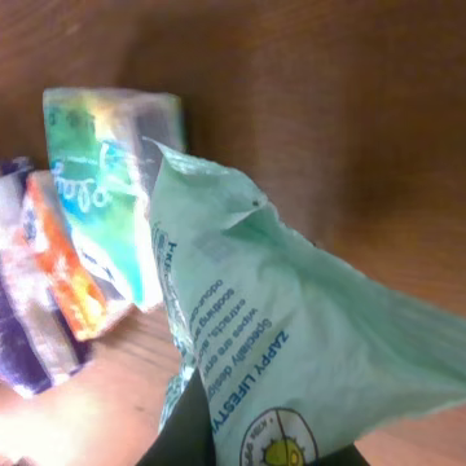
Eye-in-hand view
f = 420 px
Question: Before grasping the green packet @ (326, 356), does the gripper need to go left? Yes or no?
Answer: No

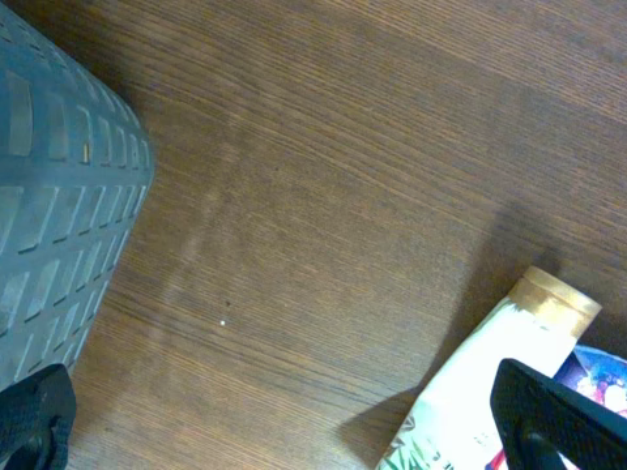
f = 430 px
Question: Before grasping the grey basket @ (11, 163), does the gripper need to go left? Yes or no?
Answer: Yes

